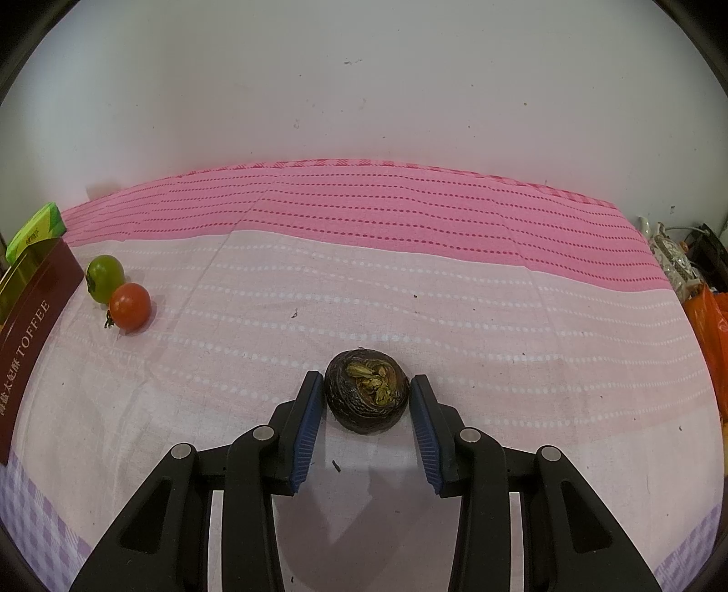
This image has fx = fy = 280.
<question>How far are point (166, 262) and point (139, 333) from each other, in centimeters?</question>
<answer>About 7 cm, straight-line.</answer>
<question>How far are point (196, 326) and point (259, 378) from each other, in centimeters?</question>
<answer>About 6 cm, straight-line.</answer>
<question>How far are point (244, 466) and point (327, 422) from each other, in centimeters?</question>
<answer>About 6 cm, straight-line.</answer>
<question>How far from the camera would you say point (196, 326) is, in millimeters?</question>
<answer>It's about 144 mm away.</answer>
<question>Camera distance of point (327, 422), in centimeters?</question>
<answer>The depth is 12 cm.</answer>
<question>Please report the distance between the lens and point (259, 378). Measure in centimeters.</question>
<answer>Point (259, 378) sits about 13 cm away.</answer>
